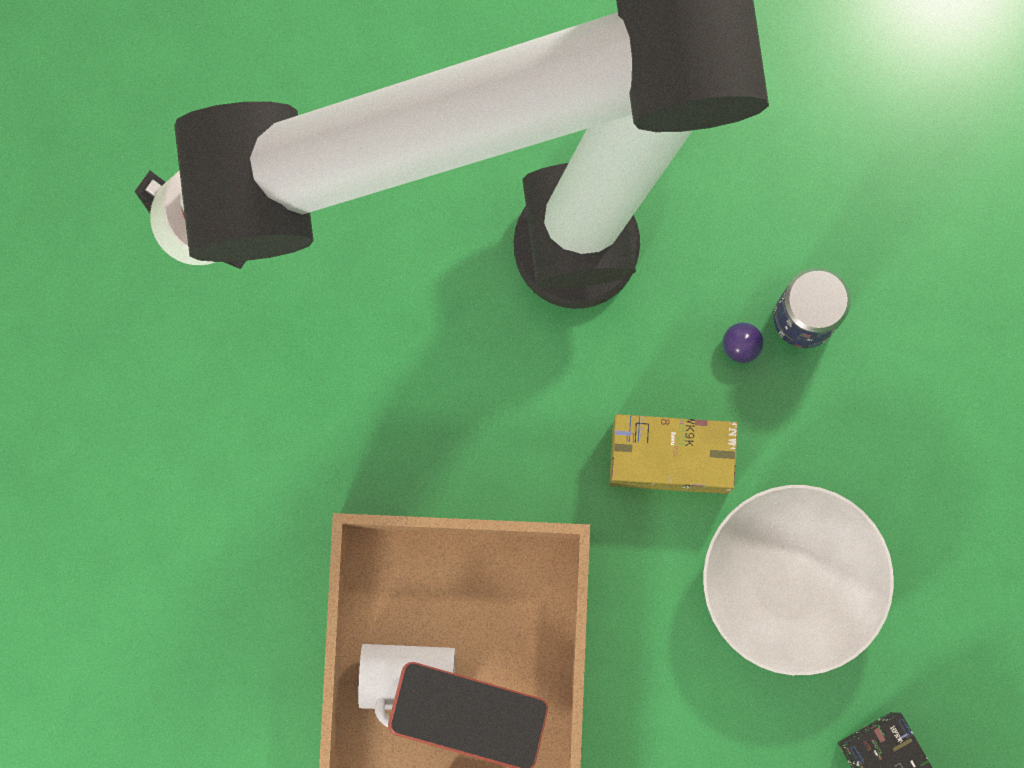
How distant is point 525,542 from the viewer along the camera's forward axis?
2.562m

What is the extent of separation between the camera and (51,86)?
2.628 metres

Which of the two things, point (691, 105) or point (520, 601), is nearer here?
point (691, 105)

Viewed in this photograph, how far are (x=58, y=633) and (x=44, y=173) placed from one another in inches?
19.12

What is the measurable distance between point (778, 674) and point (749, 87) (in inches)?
36.50

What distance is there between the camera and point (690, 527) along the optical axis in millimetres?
2566

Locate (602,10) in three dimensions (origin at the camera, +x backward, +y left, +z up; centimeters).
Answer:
(-263.6, -9.7, 39.9)

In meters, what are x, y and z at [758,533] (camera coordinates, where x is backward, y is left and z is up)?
(-2.552, -0.255, -0.154)

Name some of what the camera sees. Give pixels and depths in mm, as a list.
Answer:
- ball (742, 342): 2548 mm
- box (673, 454): 2505 mm

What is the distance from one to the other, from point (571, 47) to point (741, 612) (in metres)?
0.882

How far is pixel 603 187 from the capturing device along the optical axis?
2155mm

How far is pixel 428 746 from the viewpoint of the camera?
8.320 feet

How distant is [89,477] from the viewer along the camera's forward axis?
257.5 cm

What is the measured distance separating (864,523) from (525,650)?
0.371 metres

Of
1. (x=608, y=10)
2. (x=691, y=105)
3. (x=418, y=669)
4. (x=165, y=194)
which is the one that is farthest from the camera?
(x=608, y=10)

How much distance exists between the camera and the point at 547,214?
95.36 inches

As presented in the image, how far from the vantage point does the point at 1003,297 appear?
259.6 centimetres

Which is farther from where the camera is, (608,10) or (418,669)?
(608,10)
